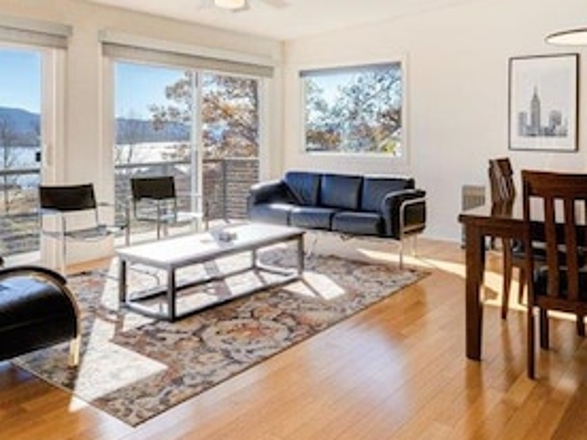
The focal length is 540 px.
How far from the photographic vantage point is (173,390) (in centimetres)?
275

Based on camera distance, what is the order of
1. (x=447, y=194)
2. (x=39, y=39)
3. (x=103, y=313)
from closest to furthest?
(x=103, y=313) < (x=39, y=39) < (x=447, y=194)

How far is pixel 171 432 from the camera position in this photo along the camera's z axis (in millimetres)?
2420

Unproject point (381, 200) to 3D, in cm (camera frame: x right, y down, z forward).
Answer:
(90, -24, 554)

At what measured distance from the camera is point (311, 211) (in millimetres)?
5389

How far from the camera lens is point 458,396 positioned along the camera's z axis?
106 inches

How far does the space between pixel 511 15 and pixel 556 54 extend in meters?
0.61

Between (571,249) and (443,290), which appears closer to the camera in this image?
(571,249)

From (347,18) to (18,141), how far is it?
11.8ft

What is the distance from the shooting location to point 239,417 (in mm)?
2531

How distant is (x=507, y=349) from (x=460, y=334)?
30cm

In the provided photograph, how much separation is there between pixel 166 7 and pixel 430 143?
3.17 metres

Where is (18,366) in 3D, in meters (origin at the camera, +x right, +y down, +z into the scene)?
(-1.46, 0.74, 3.09)

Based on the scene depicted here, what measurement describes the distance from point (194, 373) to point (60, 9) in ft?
11.6

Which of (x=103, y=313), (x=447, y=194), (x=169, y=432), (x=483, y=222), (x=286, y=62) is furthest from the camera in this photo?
(x=286, y=62)

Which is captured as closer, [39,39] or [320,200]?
[39,39]

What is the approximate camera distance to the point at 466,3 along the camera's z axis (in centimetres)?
542

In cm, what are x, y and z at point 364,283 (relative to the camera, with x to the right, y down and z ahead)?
(57, 46, 445)

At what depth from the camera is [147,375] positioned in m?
2.90

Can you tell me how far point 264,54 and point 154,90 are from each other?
1705mm

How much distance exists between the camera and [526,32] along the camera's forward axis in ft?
16.9

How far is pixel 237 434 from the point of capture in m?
2.41

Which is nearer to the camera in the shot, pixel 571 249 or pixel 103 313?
pixel 571 249
